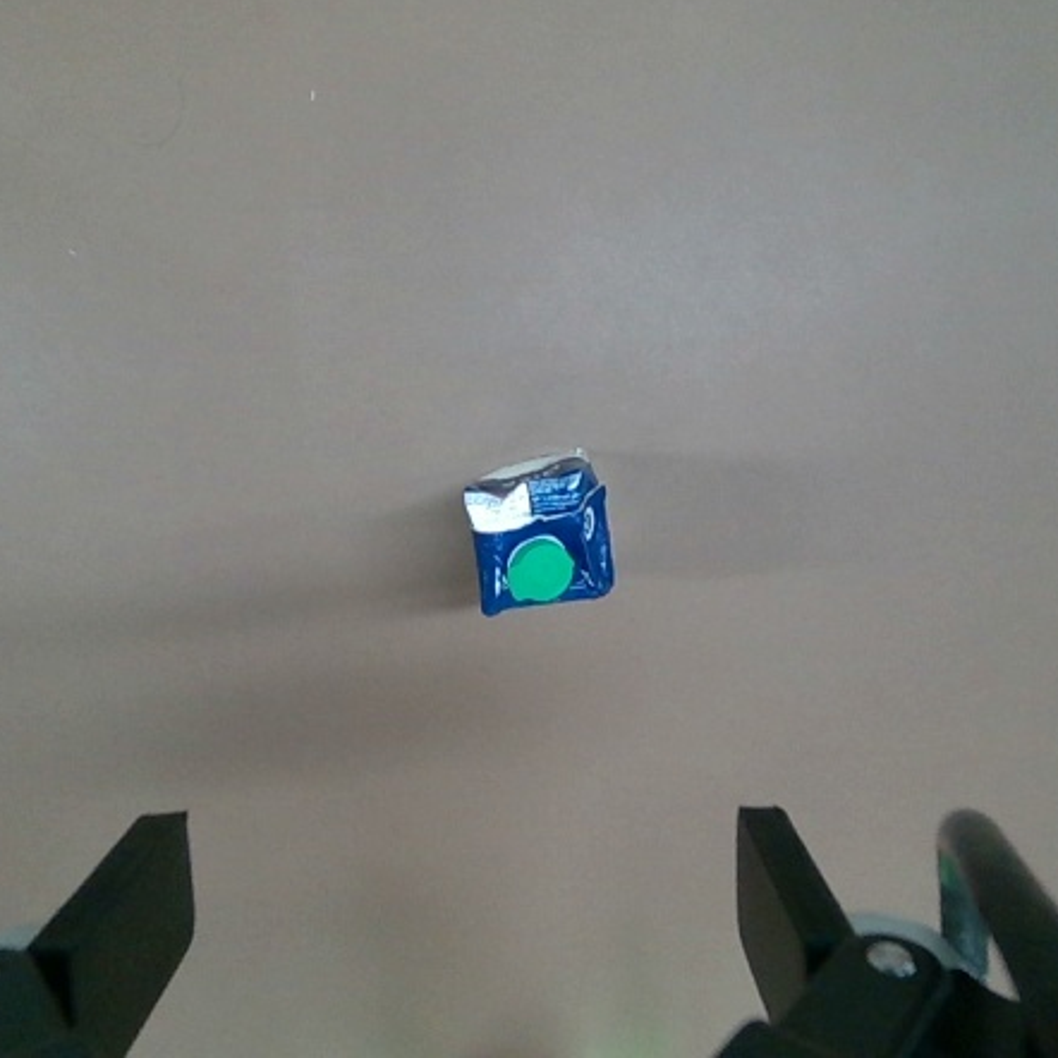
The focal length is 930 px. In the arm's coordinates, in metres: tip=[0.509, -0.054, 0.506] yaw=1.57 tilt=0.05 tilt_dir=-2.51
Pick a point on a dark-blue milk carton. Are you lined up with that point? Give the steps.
Dark-blue milk carton: pixel (537, 508)
Going straight down, the gripper lands at: (517, 559)
Error right in the image ≈ 0.011 m
Error up in the image ≈ 0.026 m
Image right, in the arm's axes = (cos(yaw), sin(yaw)) = (cos(1.57), sin(1.57)) = (0.001, 1.000)
Image up, in the arm's axes = (-sin(yaw), cos(yaw)) = (-1.000, 0.001)
Move = error right * image right + error up * image up = 0.011 * (0.001, 1.000) + 0.026 * (-1.000, 0.001) = (-0.026, 0.011) m
New position = tip + move = (0.509, -0.054) + (-0.026, 0.011) = (0.483, -0.043) m
Distance to move = sqrt((-0.026)^2 + 0.011^2) = 0.028 m
Lined up (within 0.02 m)? 0.028 >= 0.02, so no
